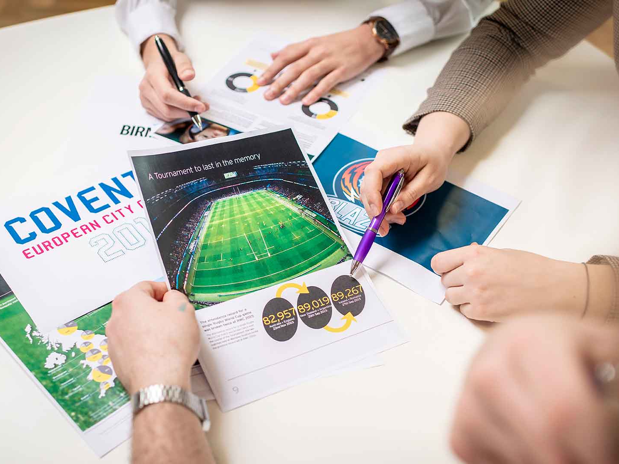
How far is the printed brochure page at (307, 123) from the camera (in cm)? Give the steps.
Edge pixels: (217, 72), (348, 121)
True size: about 25.0 cm
Apparent size = sqrt((348 - 217)^2 + (121 - 72)^2) = 140 px
Focal length: about 500 px
Depth = focal length * true size / apparent size = 500 * 25.0 / 140 = 89.3 cm
